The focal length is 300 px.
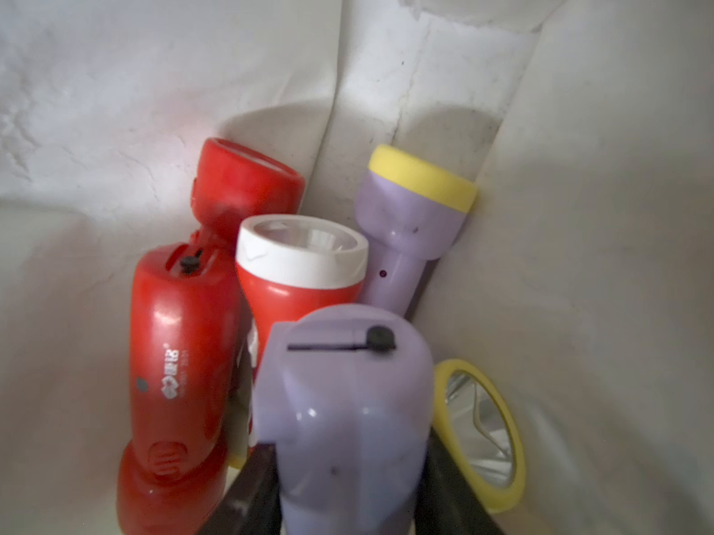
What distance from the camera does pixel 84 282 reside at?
12.8cm

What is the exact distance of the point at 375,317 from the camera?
0.253ft

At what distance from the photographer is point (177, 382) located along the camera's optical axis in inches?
4.08

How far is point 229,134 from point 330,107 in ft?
0.173

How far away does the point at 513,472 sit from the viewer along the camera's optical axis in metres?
0.097

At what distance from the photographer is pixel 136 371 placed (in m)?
0.105

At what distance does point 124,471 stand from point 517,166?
19.8cm

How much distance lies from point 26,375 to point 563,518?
0.189 metres

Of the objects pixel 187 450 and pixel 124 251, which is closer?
pixel 187 450

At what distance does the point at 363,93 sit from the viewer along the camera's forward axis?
148mm

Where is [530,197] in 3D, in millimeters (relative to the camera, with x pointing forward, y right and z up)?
(110, 62, 23)

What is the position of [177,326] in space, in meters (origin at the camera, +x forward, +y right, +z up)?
(0.097, -0.059, -0.018)

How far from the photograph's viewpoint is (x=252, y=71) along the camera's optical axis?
121 millimetres

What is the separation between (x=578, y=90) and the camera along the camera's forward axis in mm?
99

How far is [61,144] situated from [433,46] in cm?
15.0

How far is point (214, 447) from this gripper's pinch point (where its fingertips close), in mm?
76

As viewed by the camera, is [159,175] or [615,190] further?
[159,175]

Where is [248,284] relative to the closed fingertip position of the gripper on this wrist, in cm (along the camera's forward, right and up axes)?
(0.6, -3.5, 4.5)

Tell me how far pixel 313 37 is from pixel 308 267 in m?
0.099

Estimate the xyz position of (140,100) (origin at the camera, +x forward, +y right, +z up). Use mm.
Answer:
(104, -77, 55)

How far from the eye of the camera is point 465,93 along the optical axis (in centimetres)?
13.1

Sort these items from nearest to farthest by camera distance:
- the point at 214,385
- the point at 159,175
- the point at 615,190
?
the point at 615,190, the point at 214,385, the point at 159,175

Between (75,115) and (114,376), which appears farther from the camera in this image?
(114,376)

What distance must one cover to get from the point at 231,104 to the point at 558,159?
0.127m

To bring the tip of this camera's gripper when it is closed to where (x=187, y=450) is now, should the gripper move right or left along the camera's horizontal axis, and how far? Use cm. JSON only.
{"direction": "left", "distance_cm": 6.5}

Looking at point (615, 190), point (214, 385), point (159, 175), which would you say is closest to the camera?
point (615, 190)

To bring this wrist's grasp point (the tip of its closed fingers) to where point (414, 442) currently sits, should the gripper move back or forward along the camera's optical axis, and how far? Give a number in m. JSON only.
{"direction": "back", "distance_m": 0.029}
